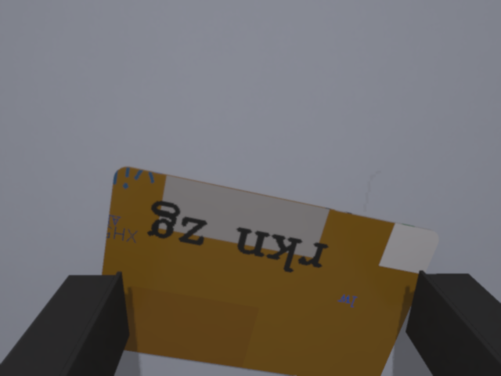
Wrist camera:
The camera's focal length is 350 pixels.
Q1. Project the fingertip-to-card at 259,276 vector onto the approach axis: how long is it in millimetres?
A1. 6

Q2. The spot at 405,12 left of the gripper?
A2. no

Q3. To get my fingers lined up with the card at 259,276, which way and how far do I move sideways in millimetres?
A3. left by 3

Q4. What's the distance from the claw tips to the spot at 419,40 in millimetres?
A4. 72

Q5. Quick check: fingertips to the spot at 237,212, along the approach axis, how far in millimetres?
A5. 7

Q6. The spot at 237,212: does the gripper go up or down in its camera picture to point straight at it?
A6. up

